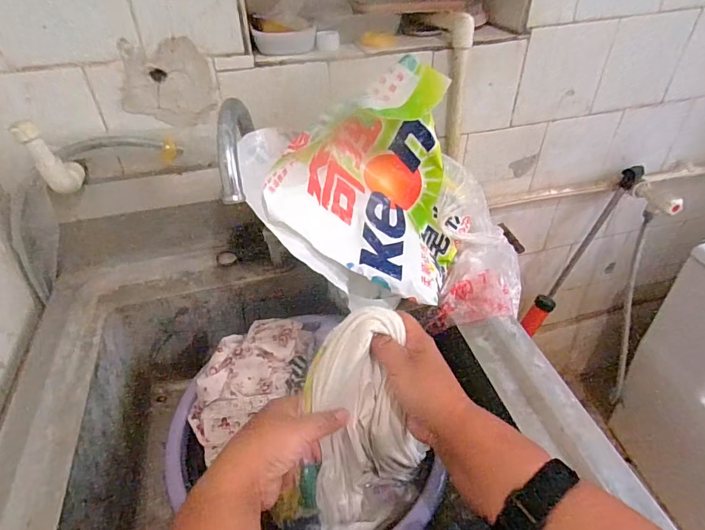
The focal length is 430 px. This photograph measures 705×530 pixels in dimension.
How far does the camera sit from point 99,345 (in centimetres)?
54.3

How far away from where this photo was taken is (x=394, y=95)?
54.6 centimetres

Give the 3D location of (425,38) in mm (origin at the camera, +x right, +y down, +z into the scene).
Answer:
(105, -327, 620)

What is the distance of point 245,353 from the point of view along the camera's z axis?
0.574m

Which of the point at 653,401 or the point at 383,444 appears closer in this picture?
the point at 383,444

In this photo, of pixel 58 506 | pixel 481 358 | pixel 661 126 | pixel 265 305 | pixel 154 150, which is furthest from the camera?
pixel 661 126

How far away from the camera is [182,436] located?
0.507 metres

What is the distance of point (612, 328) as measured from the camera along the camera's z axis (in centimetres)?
112.8

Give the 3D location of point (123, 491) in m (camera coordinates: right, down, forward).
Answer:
(-0.284, 0.281, 0.534)

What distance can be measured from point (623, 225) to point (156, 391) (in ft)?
3.148

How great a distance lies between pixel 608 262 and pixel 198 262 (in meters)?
0.910

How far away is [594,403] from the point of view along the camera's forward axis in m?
1.191

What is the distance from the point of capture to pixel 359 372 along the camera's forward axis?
414 mm

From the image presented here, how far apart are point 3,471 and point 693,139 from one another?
43.94 inches

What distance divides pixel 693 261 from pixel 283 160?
775 mm

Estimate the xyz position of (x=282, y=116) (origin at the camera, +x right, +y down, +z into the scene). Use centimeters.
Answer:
(-10.0, -21.2, 61.4)

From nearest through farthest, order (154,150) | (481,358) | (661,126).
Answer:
(481,358) → (154,150) → (661,126)

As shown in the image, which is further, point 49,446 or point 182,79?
point 182,79

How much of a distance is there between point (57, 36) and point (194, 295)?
348 millimetres

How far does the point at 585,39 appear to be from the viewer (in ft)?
2.080

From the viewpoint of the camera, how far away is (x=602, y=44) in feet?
2.117

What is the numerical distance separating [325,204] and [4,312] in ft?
1.379
